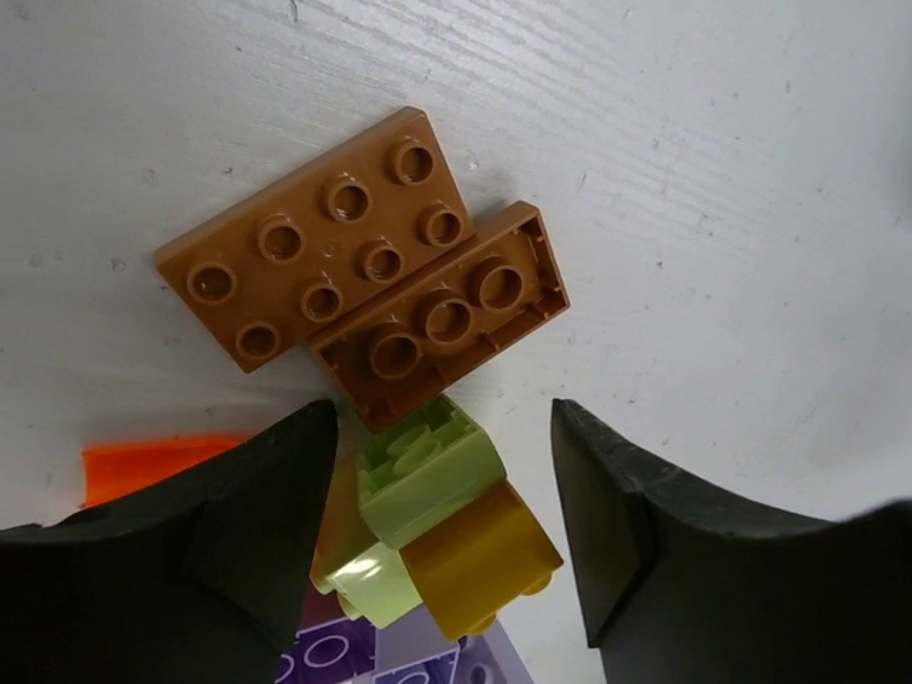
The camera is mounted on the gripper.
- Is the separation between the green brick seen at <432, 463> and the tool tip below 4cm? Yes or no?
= Yes.
